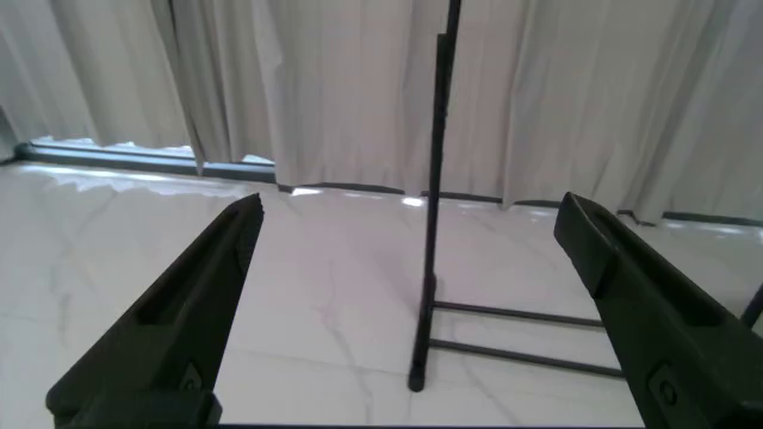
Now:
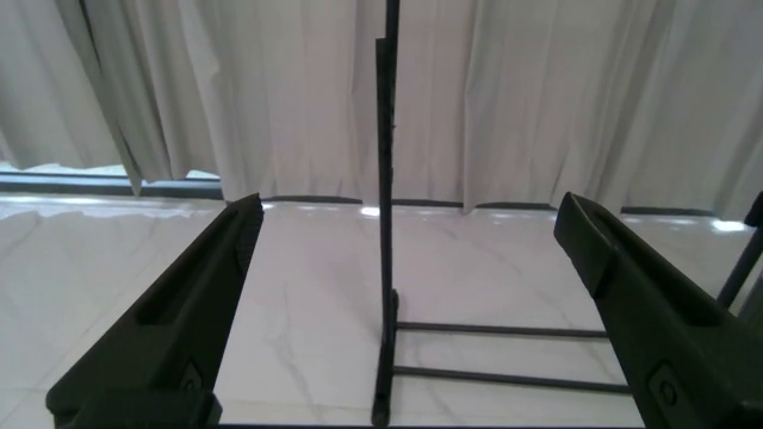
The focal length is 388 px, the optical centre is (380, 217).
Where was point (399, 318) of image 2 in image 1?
[437, 299]
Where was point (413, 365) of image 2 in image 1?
[448, 339]
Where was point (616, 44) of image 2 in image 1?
[667, 49]
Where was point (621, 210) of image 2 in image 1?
[663, 215]
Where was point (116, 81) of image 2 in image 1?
[189, 70]
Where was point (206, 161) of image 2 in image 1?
[263, 147]
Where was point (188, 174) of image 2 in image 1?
[245, 158]
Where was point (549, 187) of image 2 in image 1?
[589, 189]
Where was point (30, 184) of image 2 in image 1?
[108, 160]
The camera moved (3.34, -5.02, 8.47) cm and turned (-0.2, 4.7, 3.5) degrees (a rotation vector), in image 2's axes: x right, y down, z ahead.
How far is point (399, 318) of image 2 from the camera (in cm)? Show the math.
In image 1: (437, 299)
Lens distortion: small
Corrected for the turn = (437, 299) rotated by (0.2, -4.7, -3.5) degrees = (410, 294)
Shift in y = 294 - 318 = -24 px
Pixels from centre = 294 - 217 = 77 px
Depth = (focal length * move down - pixels from centre * move ahead) / shift = (388 * (-5.02) - 77 * 8.47) / (-24) = (-1947.76 - 652.19) / (-24) = -2599.95 / (-24) = 108.3 cm
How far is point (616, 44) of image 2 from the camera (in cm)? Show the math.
In image 1: (667, 49)
Lens distortion: small
Corrected for the turn = (667, 49) rotated by (0.2, -4.7, -3.5) degrees = (611, 41)
Shift in x = 611 - 616 = -5 px, too small to triangulate
Depth ~ 125.3 cm
